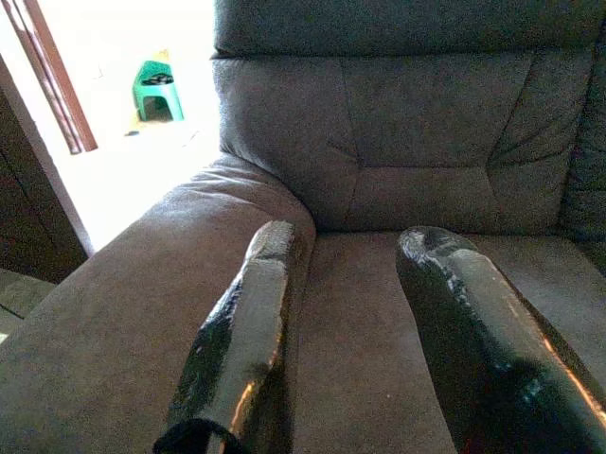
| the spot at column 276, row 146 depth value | 70.5 cm |
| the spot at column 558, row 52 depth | 63.0 cm |
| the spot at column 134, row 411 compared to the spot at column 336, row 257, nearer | The spot at column 134, row 411 |
